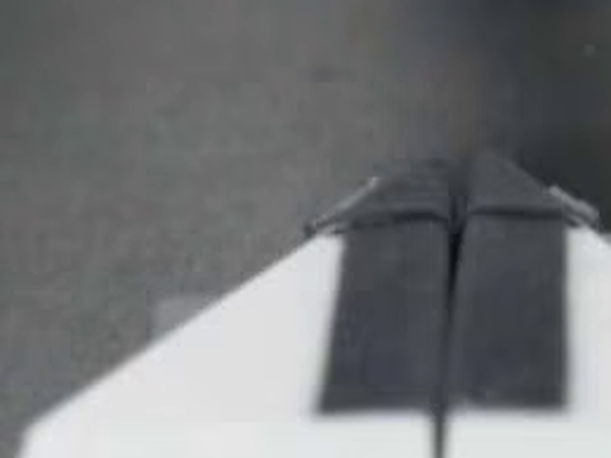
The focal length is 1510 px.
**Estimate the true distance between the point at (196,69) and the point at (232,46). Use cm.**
1.8 centimeters.

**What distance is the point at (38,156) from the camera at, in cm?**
53.7 centimeters.

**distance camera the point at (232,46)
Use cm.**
56.8 centimeters.

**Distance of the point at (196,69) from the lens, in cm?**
56.1 centimeters.

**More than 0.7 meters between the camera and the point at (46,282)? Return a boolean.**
False

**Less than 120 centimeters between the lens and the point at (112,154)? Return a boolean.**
True

